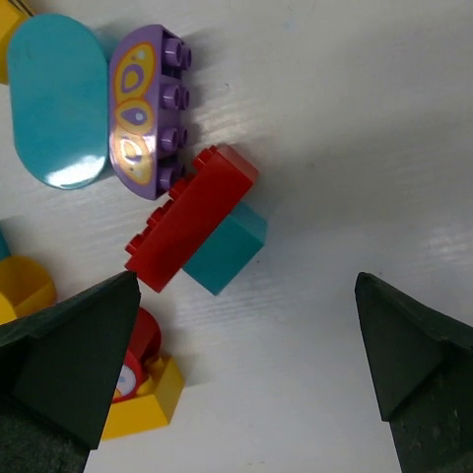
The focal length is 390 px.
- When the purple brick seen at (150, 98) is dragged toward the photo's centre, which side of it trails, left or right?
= left
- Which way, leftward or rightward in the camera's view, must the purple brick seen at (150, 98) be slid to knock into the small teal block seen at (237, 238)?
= rightward
